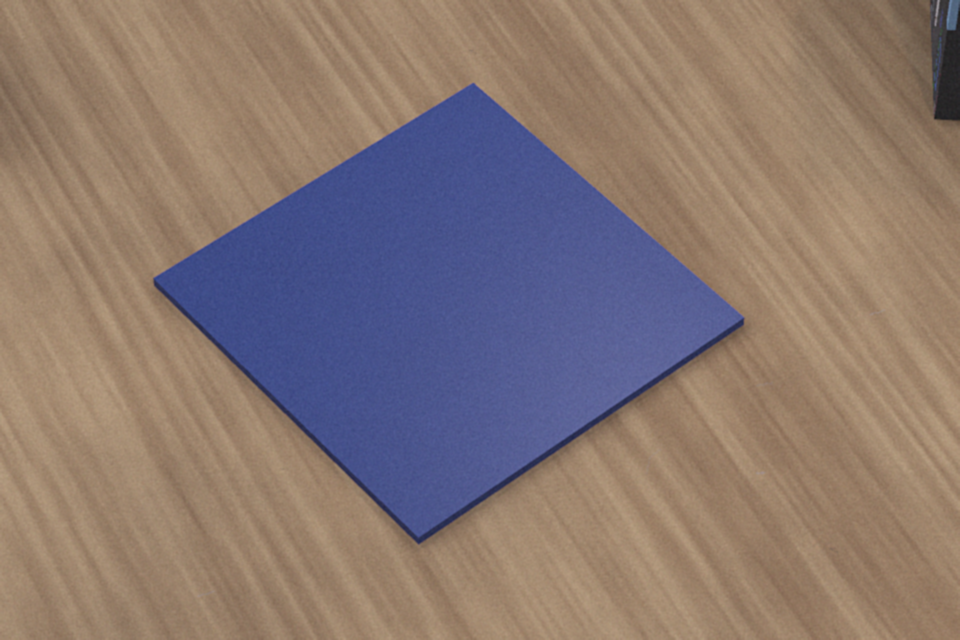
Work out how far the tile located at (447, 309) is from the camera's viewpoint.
About 868 millimeters
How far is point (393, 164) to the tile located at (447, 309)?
About 51 millimeters
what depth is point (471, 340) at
About 861 millimeters
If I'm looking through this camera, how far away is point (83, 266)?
About 881 millimeters
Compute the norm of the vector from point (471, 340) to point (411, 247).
About 34 millimeters
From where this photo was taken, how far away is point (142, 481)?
About 837 millimeters
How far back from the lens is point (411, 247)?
About 881 millimeters
